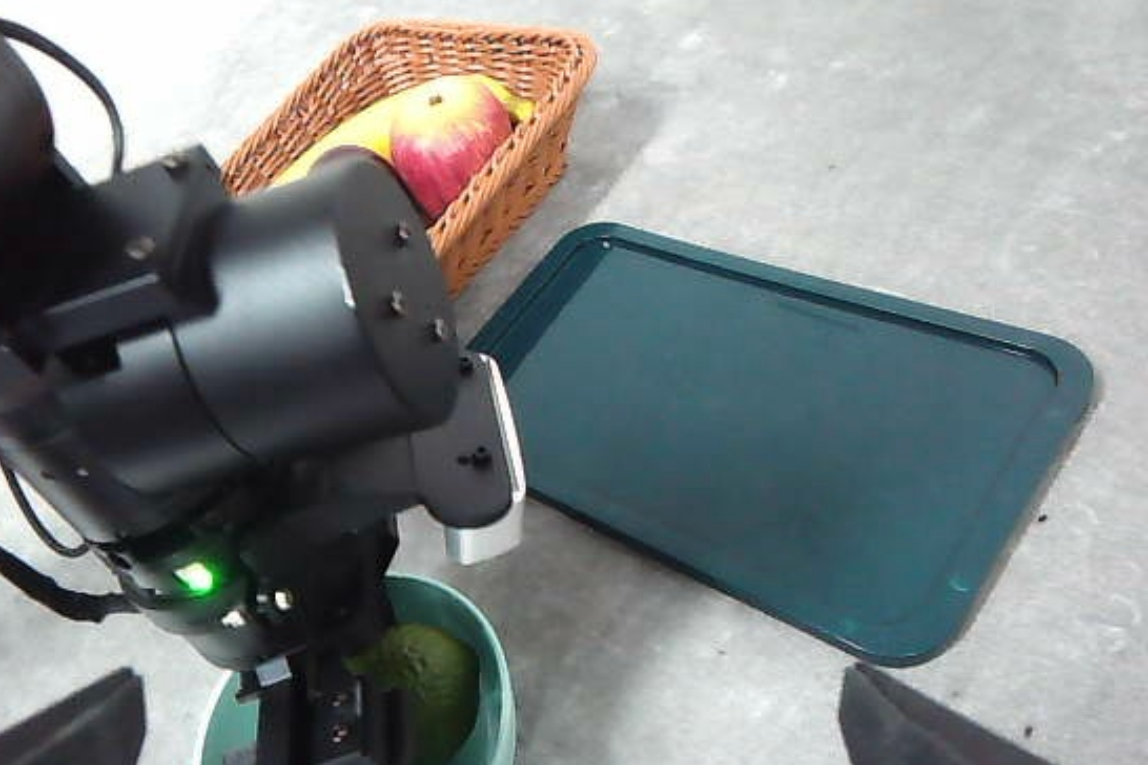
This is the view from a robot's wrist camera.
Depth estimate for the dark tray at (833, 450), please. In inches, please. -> 15.7 in
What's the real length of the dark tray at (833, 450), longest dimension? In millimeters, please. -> 266 mm
